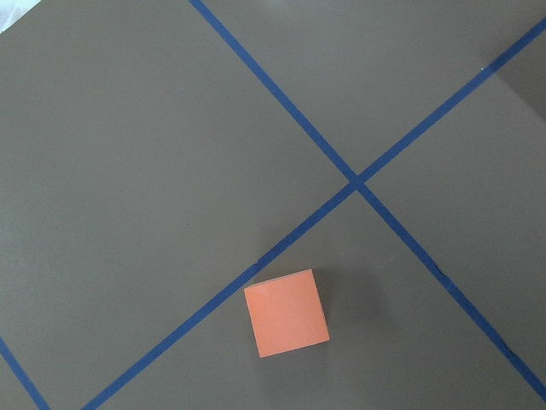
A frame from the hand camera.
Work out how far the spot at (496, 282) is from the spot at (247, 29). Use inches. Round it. 15
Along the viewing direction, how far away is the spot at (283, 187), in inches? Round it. 16
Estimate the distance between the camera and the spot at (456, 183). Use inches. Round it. 16
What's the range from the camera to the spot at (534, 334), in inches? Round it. 15
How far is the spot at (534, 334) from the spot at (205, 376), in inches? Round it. 13
